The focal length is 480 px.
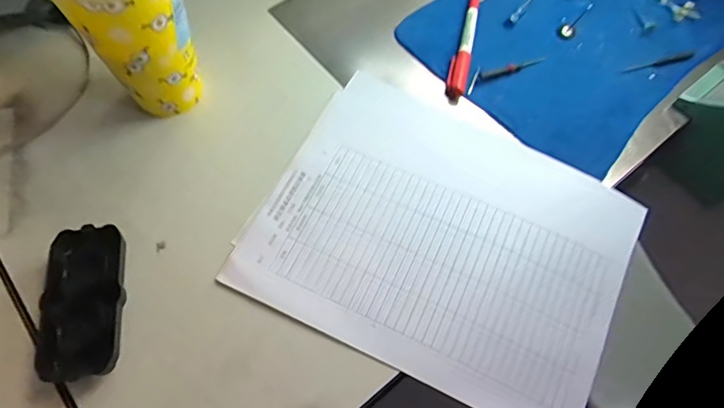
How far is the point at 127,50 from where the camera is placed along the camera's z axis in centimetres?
36.1

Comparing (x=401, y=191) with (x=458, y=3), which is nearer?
(x=401, y=191)

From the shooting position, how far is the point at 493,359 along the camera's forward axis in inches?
14.49

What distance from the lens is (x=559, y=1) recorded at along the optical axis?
1.743ft

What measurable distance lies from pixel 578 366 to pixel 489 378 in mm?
75

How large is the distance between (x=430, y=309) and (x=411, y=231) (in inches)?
2.60

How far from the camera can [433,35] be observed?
49.8 centimetres

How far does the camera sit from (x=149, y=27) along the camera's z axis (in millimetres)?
353

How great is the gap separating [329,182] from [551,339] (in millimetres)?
221

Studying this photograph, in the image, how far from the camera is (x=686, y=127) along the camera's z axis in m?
0.475

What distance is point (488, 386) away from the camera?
0.362 m

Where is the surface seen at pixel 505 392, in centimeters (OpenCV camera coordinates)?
(10.8, 14.1, 36.4)

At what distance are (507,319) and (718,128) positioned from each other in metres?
0.287

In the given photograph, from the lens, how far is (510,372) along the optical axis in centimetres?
36.8

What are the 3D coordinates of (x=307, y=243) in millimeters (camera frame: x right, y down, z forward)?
(-45, 33, 400)

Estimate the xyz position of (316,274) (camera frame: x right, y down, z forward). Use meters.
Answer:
(-0.036, 0.056, 0.387)

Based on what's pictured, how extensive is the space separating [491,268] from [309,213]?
0.515 feet

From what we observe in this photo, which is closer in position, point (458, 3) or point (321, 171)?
point (321, 171)

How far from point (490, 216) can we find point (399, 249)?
8.3 cm

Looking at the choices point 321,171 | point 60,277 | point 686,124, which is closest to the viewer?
point 60,277

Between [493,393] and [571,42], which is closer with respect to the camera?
[493,393]

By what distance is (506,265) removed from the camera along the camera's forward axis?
0.396 meters

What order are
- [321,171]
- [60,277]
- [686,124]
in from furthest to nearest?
[686,124], [321,171], [60,277]
